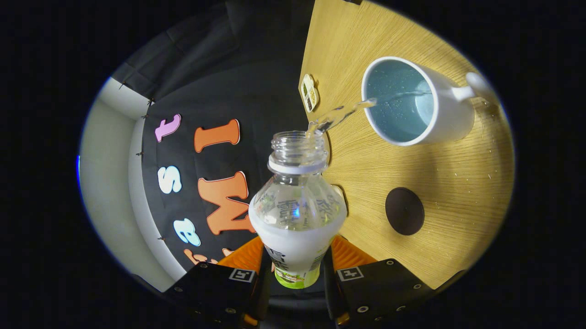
Query: If I'm looking through this camera, how far away is the surface at (421, 177)?
(A) 9.3 centimeters
(B) 17.9 centimeters
Result: B
Query: How far is the cup located at (414, 103) located from the bottle located at (296, 214)?
(A) 9.5 centimeters
(B) 19.1 centimeters
Result: B
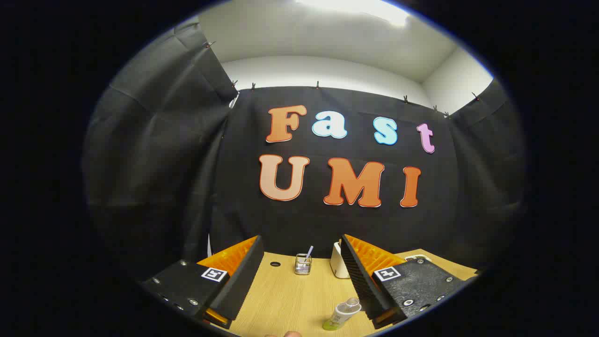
Query: If I'm looking through this camera, how far away is the white cup located at (337, 266)?
(A) 127.5 centimeters
(B) 58.7 centimeters
(C) 27.0 centimeters
Result: B
Query: How far is the white cup located at (337, 266) located from the surface at (421, 208)?
(A) 112.3 centimeters
(B) 157.8 centimeters
(C) 79.9 centimeters
(D) 56.9 centimeters
Result: C
